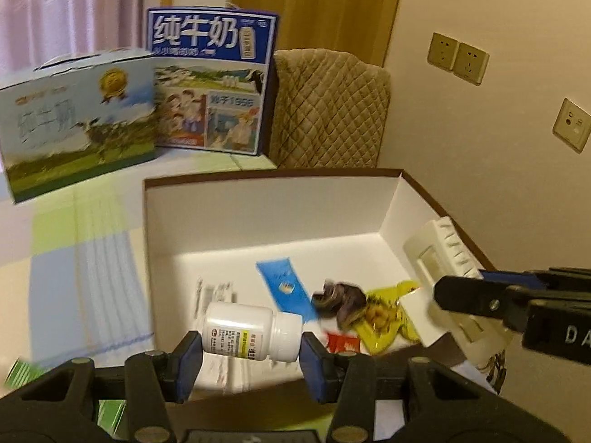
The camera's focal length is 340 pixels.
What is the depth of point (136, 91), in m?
0.476
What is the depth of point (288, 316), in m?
0.157
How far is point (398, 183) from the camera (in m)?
0.435
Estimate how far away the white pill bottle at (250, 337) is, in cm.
15.7
